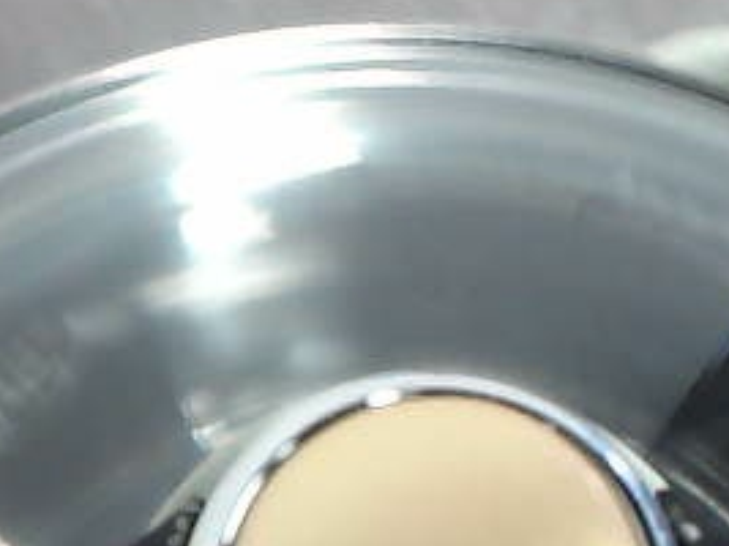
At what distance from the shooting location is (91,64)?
0.41m

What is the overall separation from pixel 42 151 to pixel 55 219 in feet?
0.03

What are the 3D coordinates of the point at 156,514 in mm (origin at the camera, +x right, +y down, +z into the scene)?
(-31, 37, 190)

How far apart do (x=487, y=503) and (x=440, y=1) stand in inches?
13.38

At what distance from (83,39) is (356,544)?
0.34m

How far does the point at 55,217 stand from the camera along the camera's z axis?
182 mm

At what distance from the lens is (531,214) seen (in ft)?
0.62

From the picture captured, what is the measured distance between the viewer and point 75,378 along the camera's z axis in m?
0.19

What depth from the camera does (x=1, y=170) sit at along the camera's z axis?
0.18m

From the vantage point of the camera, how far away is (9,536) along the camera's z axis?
18.3 centimetres

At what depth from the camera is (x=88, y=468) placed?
18.8 cm

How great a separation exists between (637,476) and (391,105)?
3.69 inches

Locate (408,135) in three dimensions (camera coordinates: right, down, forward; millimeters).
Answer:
(7, -21, 189)

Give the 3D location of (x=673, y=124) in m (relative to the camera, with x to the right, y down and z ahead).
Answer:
(0.046, -0.022, 0.183)

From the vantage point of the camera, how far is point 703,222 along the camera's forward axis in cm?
18.2

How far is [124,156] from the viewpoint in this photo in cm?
18.5

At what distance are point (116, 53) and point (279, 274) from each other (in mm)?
243

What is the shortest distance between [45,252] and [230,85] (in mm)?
36
